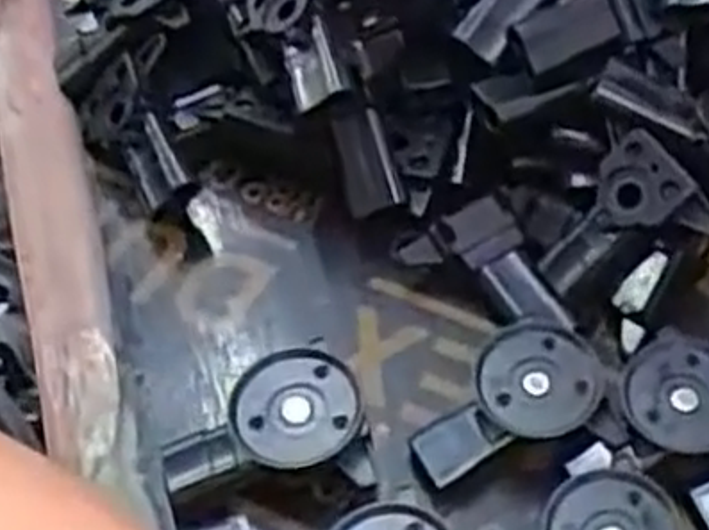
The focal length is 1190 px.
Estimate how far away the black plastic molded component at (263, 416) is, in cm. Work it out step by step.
Endpoints: (161, 453), (361, 401)
Actual span ≈ 6.9 cm
Apparent span = √((361 - 161)² + (453 - 401)²) = 207 px
Distance from the camera = focal length × actual span / apparent span = 1190 × 6.9 / 207 = 39.7 cm
